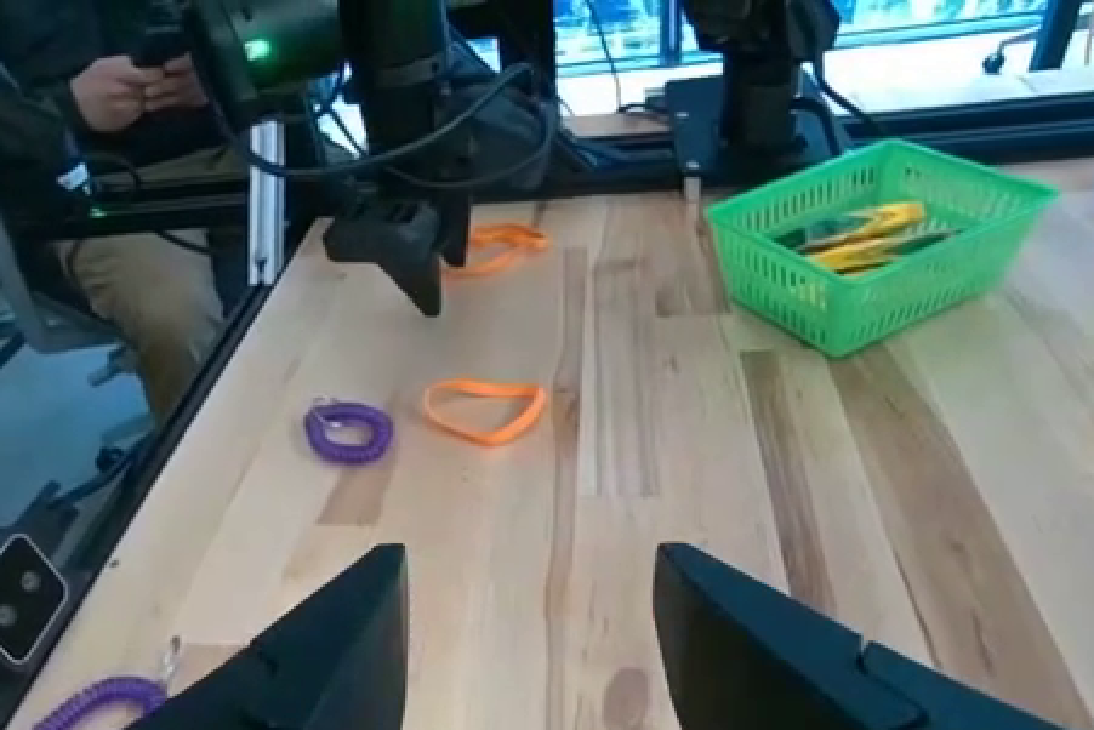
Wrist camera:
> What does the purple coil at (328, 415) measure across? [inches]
1.9in
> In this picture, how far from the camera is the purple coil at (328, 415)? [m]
0.438m
